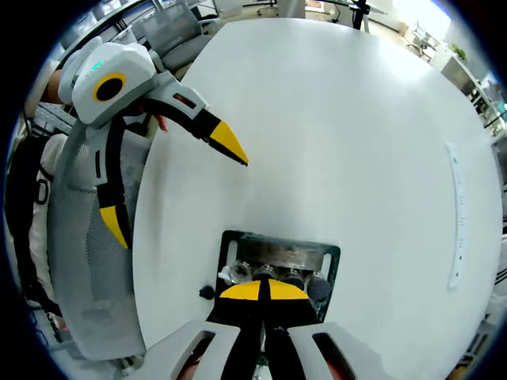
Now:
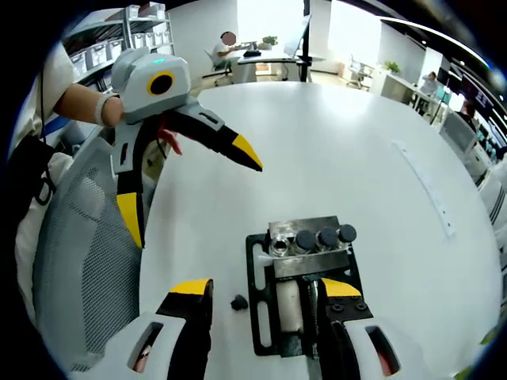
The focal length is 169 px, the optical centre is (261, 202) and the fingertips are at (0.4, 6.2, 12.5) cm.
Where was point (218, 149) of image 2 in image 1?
[198, 135]
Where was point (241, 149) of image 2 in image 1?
[219, 142]
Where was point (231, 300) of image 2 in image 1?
[200, 289]
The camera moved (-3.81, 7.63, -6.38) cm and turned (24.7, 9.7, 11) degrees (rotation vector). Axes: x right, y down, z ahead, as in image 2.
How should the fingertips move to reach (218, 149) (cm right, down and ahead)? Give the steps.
In image 1: (198, 135)
Lens distortion: noticeable, but triangulation still works here
Without the rotation = (198, 135) rotated by (-24.7, -9.7, -11) degrees = (162, 225)
Disparity in y = 225 - 149 = 76 px
Pixels from centre = 225 - 202 = 23 px
Depth = (focal length · move down - pixels from centre · move ahead) / disparity = (169 · 7.63 - 23 · (-6.38)) / 76 = (1289.47 - (-146.74)) / 76 = 1436.21 / 76 = 18.9 cm
Right of the camera ≈ -5.2 cm
Down from the camera ≈ -6.3 cm
From the fingertips = (right, down, depth) - fingertips = (-5.2, -6.3, 18.9) - (0.4, 6.2, 12.5) = (-5.6, -12.5, 6.4) cm
Would closing now pinch that exact spot? no
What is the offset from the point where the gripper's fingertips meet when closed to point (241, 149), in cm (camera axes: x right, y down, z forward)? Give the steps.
In image 1: (219, 142)
Lens distortion: small
Without the rotation = (219, 142) rotated by (-24.7, -9.7, -11) degrees = (185, 228)
Disparity in y = 228 - 149 = 79 px
Pixels from centre = 228 - 202 = 26 px
Depth = (focal length · move down - pixels from centre · move ahead) / disparity = (169 · 7.63 - 26 · (-6.38)) / 79 = (1289.47 - (-165.88)) / 79 = 1455.35 / 79 = 18.4 cm
Right of the camera ≈ -2.3 cm
Down from the camera ≈ -6.1 cm
From the fingertips = (right, down, depth) - fingertips = (-2.3, -6.1, 18.4) - (0.4, 6.2, 12.5) = (-2.7, -12.3, 5.9) cm
Would closing now pinch that exact spot? no
